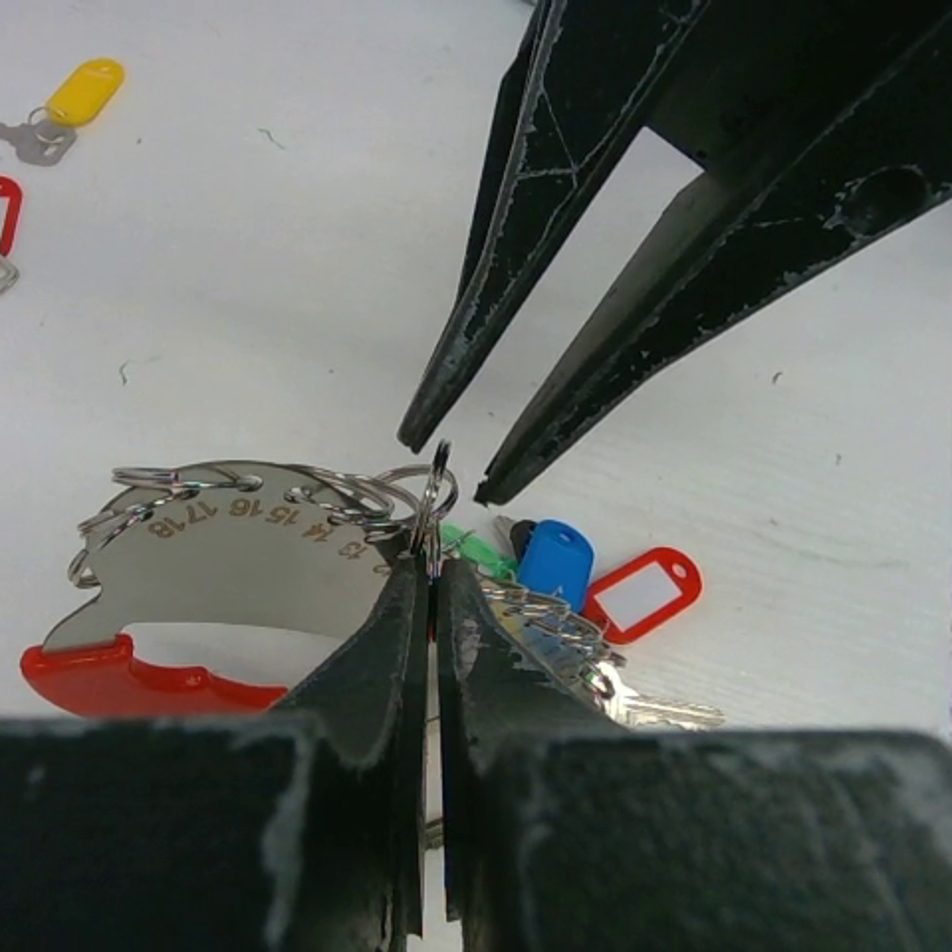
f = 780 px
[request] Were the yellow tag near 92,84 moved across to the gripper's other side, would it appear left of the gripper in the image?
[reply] no
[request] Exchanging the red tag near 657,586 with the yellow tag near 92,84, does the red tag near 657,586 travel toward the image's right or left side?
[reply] left
